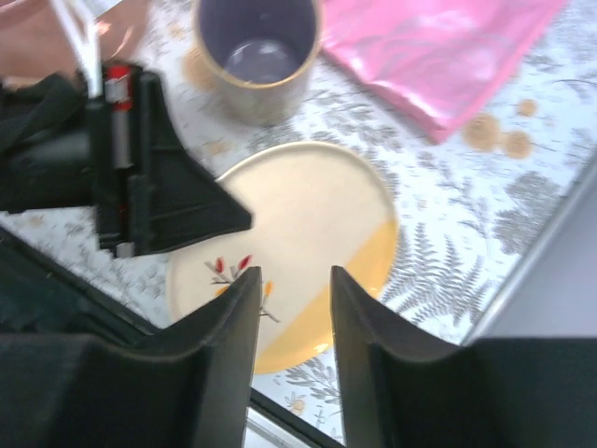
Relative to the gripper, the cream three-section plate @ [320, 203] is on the right.
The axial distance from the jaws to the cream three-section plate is 12 centimeters.
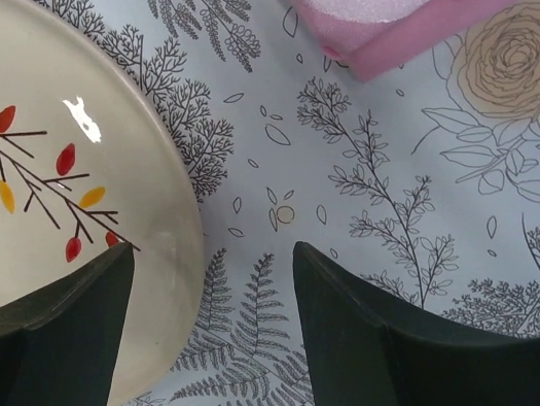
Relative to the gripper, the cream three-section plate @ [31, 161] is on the left.
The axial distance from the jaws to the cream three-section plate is 3 centimeters.
